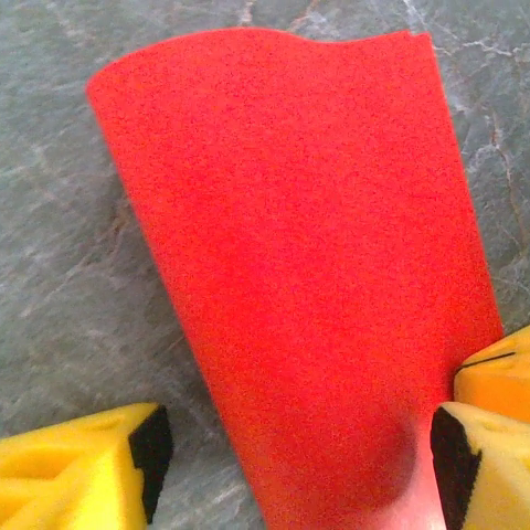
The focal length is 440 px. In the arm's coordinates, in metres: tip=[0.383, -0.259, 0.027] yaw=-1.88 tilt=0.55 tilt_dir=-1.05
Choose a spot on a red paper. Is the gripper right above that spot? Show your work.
Red paper: at (288, 165)
Spot straight below the gripper: (285, 421)
Gap right in the image ≈ 0.002 m
Gap up in the image ≈ 0.056 m
Image right, in the arm's axes = (cos(yaw), sin(yaw)) = (cos(-1.88), sin(-1.88)) = (-0.304, -0.953)
Image up, in the arm's axes = (-sin(yaw), cos(yaw)) = (0.953, -0.304)
Move = gap right * image right + gap up * image up = 0.002 * (-0.304, -0.953) + 0.056 * (0.953, -0.304) = (0.053, -0.019) m
Target = tip + move = (0.383, -0.259) + (0.053, -0.019) = (0.436, -0.278) m
Length of the move = sqrt(0.053^2 + (-0.019)^2) = 0.056 m
Lined up (within 0.02 m)? 0.056 >= 0.02, so no
